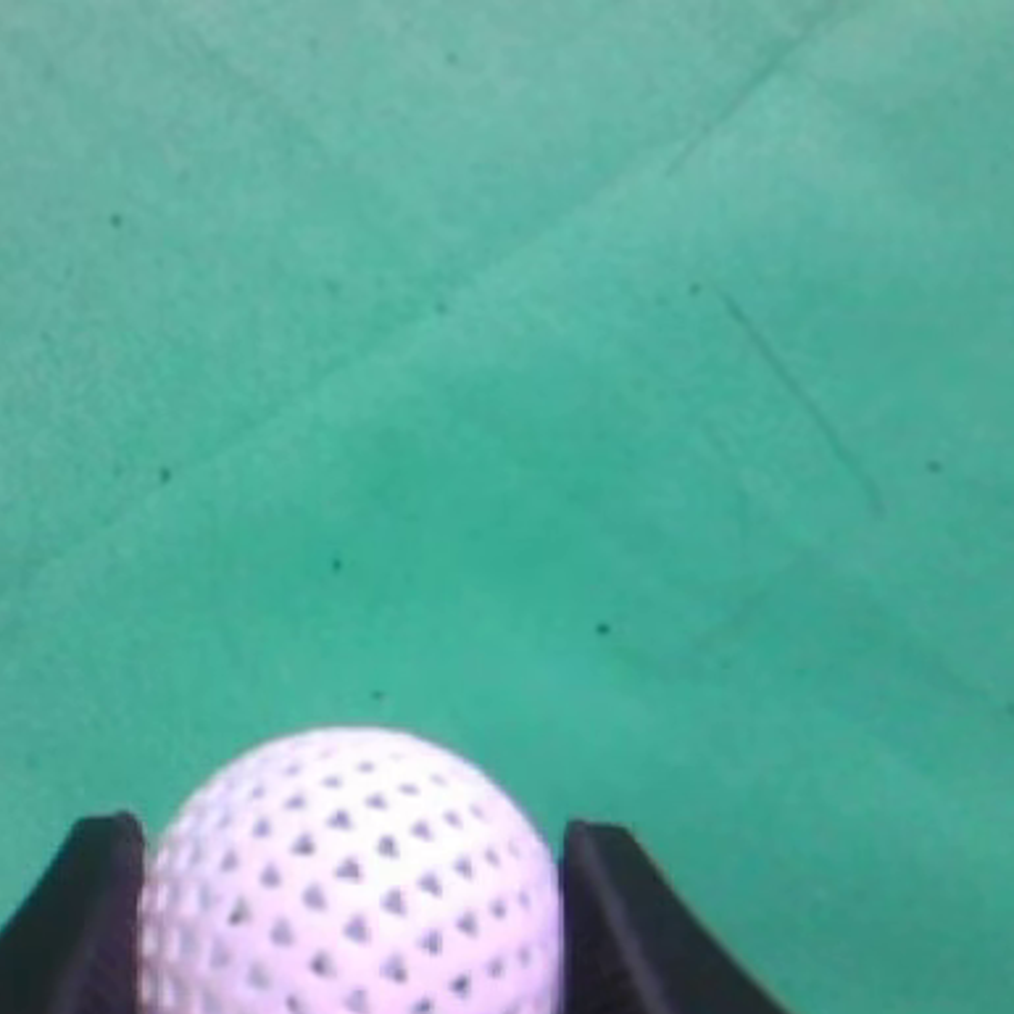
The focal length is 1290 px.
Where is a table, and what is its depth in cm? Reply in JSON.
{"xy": [288, 317], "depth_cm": 14.3}
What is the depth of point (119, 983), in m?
0.096
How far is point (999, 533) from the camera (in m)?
0.148
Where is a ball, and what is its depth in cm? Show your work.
Location: (351, 962)
Edge pixels: (140, 962), (562, 962)
Apparent size = 562 − 140 = 422 px
Actual size ≈ 3.4 cm
Depth = focal length × actual size ÷ apparent size = 1290 × 3.4 ÷ 422 = 10.4 cm
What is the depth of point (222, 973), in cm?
9.9
